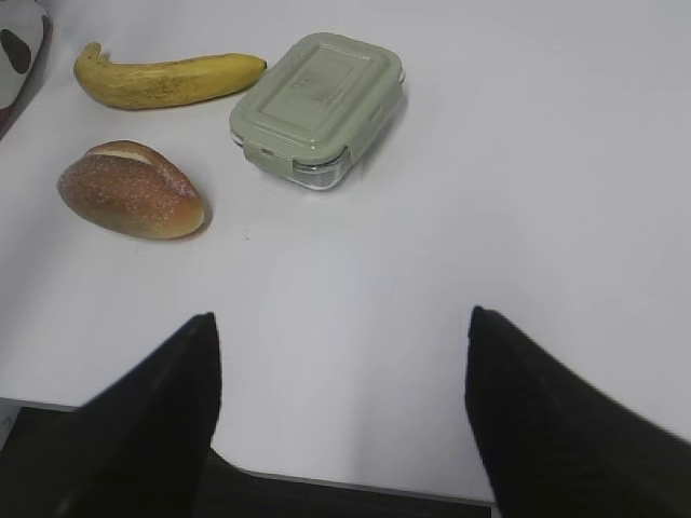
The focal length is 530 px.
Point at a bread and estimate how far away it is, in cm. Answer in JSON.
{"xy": [123, 188], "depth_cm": 37.0}
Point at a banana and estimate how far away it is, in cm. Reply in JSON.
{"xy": [171, 83], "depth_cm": 47.6}
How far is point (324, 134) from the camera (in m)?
0.385
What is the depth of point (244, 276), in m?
0.389
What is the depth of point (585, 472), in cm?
6.8
